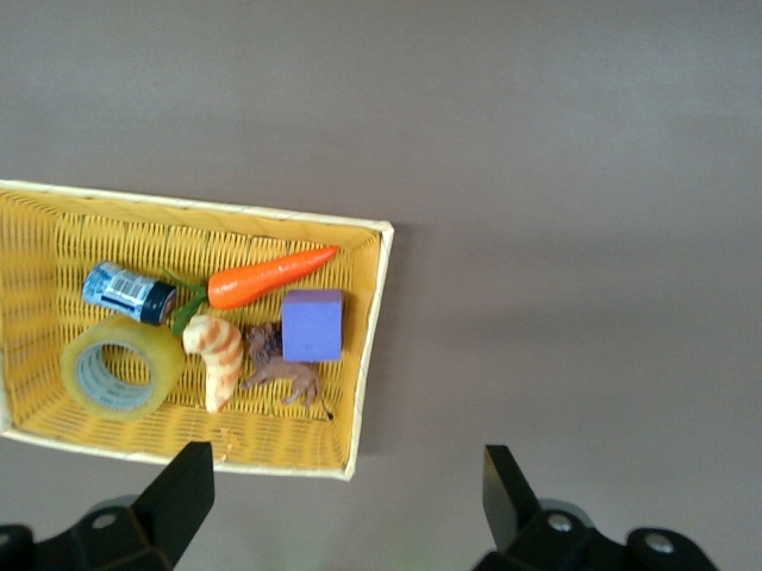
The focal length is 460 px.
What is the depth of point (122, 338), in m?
0.475
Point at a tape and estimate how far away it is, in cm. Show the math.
Pixel: (114, 399)
Edge pixels: (83, 406), (162, 327)
Size in pixels = √((162 − 83)² + (406 − 327)²) = 112 px
Actual size ≈ 11.9 cm
Distance = focal length × actual size ÷ size in pixels = 460 × 11.9 ÷ 112 = 48.9 cm
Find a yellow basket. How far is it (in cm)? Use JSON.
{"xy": [60, 231], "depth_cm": 48.8}
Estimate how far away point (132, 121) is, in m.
0.469
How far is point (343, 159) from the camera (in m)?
0.486
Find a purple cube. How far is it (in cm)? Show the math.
Pixel: (311, 309)
Edge pixels: (312, 290), (312, 362)
Size in pixels = 362 − 290 = 72 px
Actual size ≈ 7.5 cm
Distance = focal length × actual size ÷ size in pixels = 460 × 7.5 ÷ 72 = 47.9 cm
